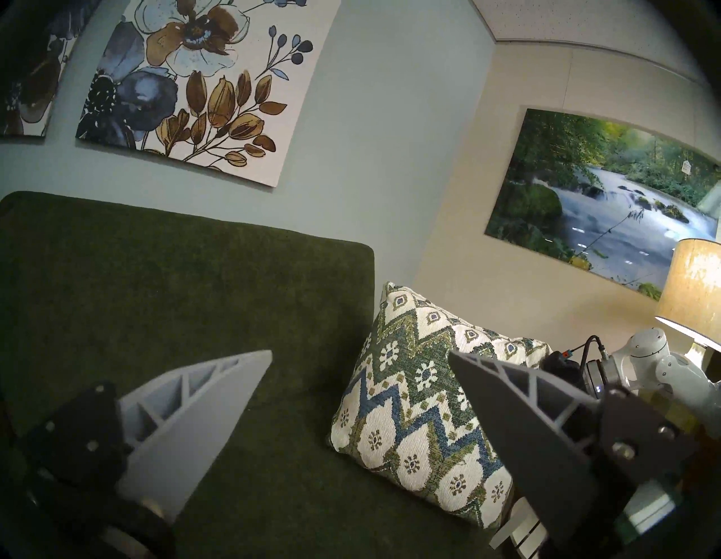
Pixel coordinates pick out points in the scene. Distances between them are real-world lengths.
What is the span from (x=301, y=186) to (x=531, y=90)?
1510 mm

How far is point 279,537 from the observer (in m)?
0.361

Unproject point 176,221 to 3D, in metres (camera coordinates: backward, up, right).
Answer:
(-0.518, 0.121, -0.371)

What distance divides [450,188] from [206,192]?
1.470 m

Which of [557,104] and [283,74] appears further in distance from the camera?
[557,104]

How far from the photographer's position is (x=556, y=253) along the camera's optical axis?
1362mm

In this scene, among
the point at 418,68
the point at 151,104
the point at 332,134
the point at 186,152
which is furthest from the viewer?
the point at 418,68

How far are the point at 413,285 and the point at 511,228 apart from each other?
722 mm

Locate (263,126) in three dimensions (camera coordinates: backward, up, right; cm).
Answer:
(-82.3, 49.2, -30.7)

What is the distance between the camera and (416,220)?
1.651 metres

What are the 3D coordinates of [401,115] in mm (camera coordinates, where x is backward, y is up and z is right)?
(-1236, 783, 200)

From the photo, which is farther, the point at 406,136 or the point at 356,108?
the point at 406,136

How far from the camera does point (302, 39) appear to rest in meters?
0.767

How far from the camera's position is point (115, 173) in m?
0.611

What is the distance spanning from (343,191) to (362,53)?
0.555 meters

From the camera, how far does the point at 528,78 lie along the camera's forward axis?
140.4cm

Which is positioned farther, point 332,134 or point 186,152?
point 332,134

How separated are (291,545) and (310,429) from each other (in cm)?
27.5

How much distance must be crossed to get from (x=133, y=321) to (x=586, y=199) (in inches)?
72.52

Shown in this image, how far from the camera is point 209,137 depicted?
2.402 feet

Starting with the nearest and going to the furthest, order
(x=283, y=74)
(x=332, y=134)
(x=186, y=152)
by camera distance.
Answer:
(x=186, y=152) < (x=283, y=74) < (x=332, y=134)

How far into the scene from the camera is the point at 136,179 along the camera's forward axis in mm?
657

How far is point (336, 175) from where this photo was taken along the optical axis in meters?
1.131
